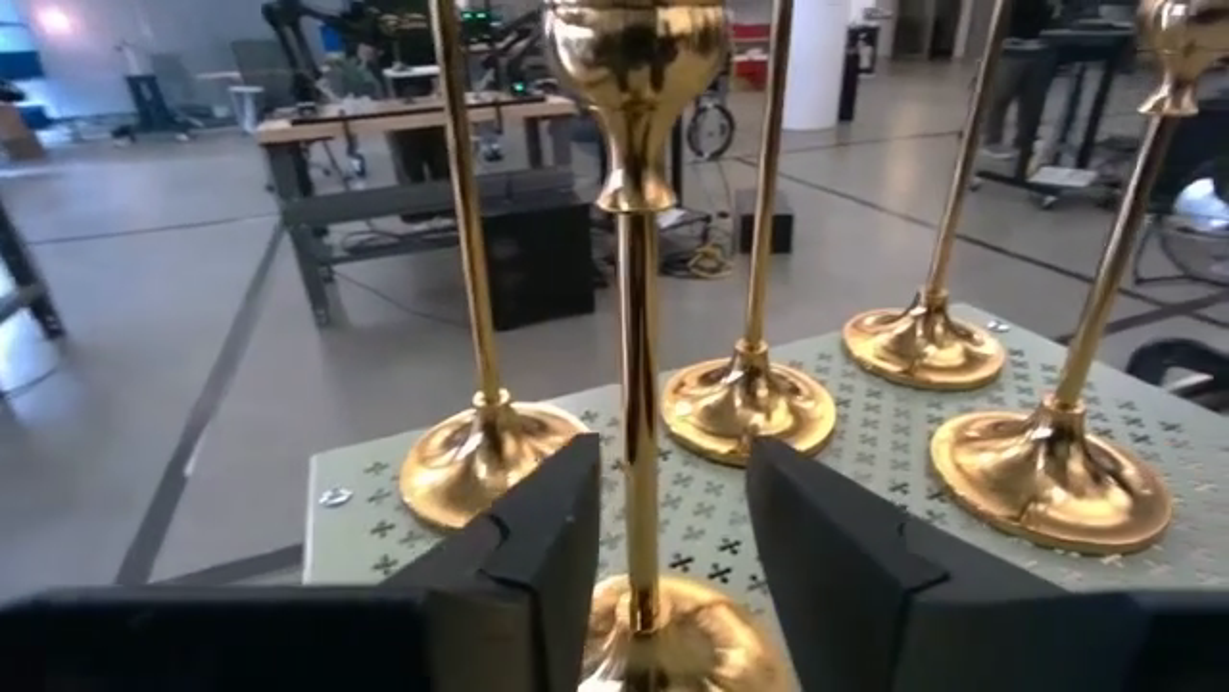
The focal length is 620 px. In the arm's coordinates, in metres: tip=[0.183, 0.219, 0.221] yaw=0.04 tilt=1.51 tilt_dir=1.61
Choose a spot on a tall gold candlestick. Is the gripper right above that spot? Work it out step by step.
Tall gold candlestick: at (924, 348)
Going straight down, the gripper lands at: (677, 460)
Error right in the picture: about 0.119 m
Error up in the picture: about 0.149 m
Picture right, in the arm's axes = (cos(yaw), sin(yaw)) = (cos(0.04), sin(0.04)) = (0.999, 0.040)
Picture up, in the arm's axes = (-sin(yaw), cos(yaw)) = (-0.040, 0.999)
Move = error right * picture right + error up * picture up = 0.119 * (0.999, 0.040) + 0.149 * (-0.040, 0.999) = (0.113, 0.154) m
New position = tip + move = (0.183, 0.219) + (0.113, 0.154) = (0.296, 0.373) m
Length of the move = sqrt(0.113^2 + 0.154^2) = 0.191 m
Lined up (within 0.02 m)? 0.191 >= 0.02, so no
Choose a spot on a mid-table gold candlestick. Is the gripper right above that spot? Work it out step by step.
Mid-table gold candlestick: at (1039, 477)
Going straight down, the gripper lands at: (677, 460)
Error right in the picture: about 0.120 m
Error up in the picture: about 0.067 m, after correcting for the viewing angle (in raw pixels, the point is below the landing spot)
Picture right, in the arm's axes = (cos(yaw), sin(yaw)) = (cos(0.04), sin(0.04)) = (0.999, 0.040)
Picture up, in the arm's axes = (-sin(yaw), cos(yaw)) = (-0.040, 0.999)
Move = error right * picture right + error up * picture up = 0.120 * (0.999, 0.040) + 0.067 * (-0.040, 0.999) = (0.117, 0.072) m
New position = tip + move = (0.183, 0.219) + (0.117, 0.072) = (0.300, 0.291) m
Length of the move = sqrt(0.117^2 + 0.072^2) = 0.137 m
Lined up (within 0.02 m)? 0.137 >= 0.02, so no
